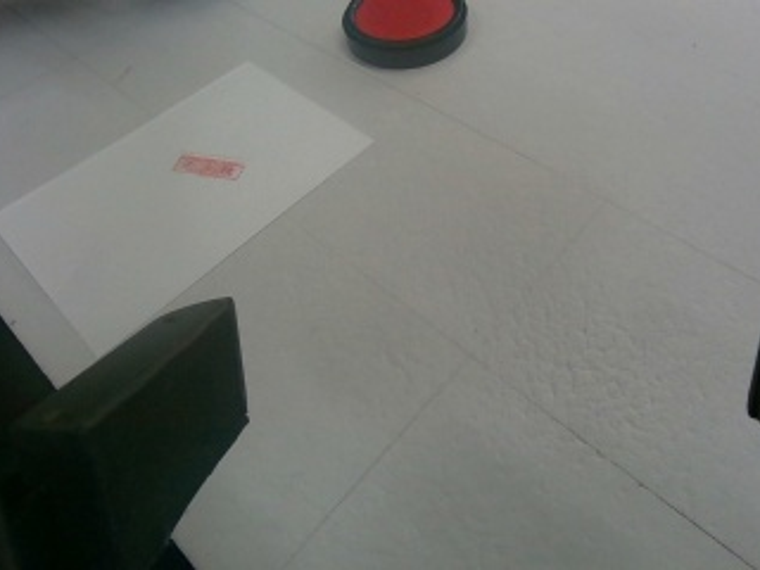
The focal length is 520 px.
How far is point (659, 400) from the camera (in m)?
0.174
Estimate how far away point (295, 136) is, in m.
0.253
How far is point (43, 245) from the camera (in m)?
0.227
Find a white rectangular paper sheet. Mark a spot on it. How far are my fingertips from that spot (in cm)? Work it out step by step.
Where the fingertips would meet: pixel (488, 314), depth: about 11.2 cm
White rectangular paper sheet: pixel (129, 226), depth: about 22.9 cm
Forward = object depth - fingertip depth = 22.9 - 11.2 = 11.7 cm
Right of the fingertips: about -15.1 cm
Down from the fingertips: about -3.2 cm
Total distance = sqrt(forward^2 + right^2 + down^2) = sqrt(11.7^2 + (-15.1)^2 + (-3.2)^2) = 19.4 cm
